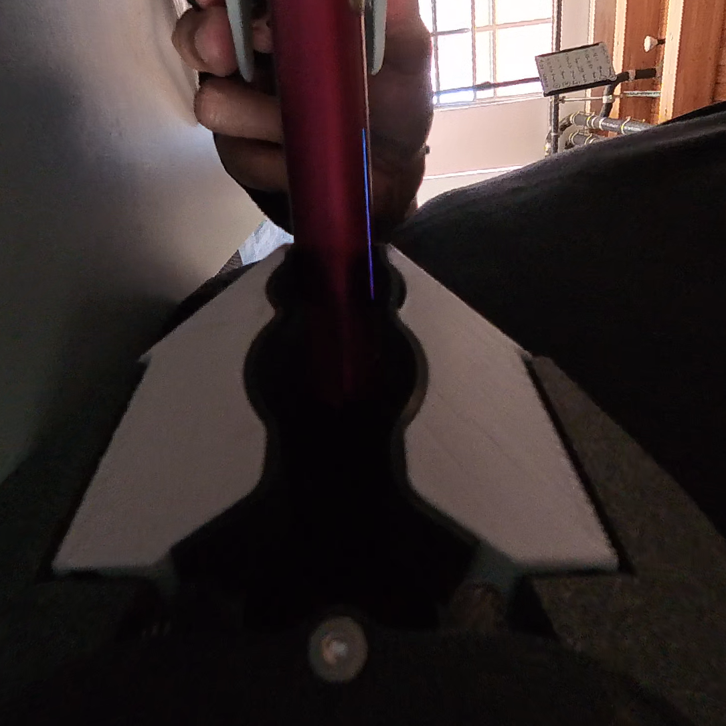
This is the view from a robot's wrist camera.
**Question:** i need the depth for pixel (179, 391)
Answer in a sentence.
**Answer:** Measured from the camera, pixel (179, 391) is 0.087 meters away.

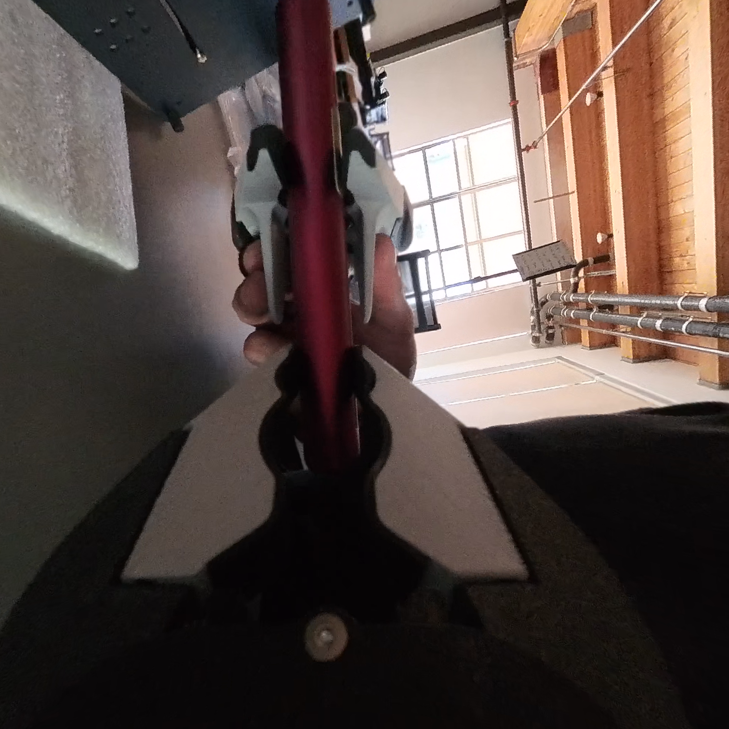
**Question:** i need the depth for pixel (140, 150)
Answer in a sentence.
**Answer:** Measured from the camera, pixel (140, 150) is 0.203 meters away.

